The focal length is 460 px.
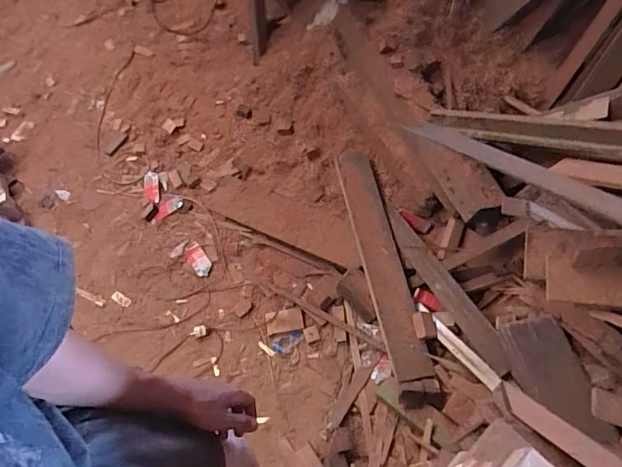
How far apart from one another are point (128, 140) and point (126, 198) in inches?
11.13

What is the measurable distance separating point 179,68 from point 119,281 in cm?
106.8

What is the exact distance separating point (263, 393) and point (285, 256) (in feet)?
1.483

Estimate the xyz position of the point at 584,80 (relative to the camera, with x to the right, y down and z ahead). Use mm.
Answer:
(877, -492, 1520)

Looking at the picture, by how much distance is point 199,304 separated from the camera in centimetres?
153.5

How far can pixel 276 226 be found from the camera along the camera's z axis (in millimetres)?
1605

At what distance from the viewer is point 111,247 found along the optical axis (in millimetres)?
1637

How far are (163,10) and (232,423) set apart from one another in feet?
7.909

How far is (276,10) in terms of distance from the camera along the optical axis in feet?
6.550

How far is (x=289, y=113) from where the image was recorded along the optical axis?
5.993ft

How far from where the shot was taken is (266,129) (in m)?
1.839

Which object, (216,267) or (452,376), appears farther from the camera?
(216,267)

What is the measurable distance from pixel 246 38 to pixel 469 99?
1.163 meters

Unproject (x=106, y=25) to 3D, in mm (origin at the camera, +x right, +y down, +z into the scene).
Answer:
(-905, -921, 2017)

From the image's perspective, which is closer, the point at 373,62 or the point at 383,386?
the point at 383,386

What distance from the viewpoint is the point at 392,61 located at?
1.572 m

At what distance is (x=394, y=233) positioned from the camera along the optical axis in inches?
59.37

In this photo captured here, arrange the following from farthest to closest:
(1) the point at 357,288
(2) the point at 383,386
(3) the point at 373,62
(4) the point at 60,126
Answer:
(4) the point at 60,126 > (3) the point at 373,62 > (1) the point at 357,288 > (2) the point at 383,386

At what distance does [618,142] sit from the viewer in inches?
39.83

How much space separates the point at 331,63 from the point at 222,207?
27.06 inches

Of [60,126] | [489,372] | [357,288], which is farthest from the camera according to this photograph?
[60,126]

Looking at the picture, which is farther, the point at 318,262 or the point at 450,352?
the point at 318,262

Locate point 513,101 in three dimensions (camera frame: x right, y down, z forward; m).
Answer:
(0.632, -0.411, 1.471)
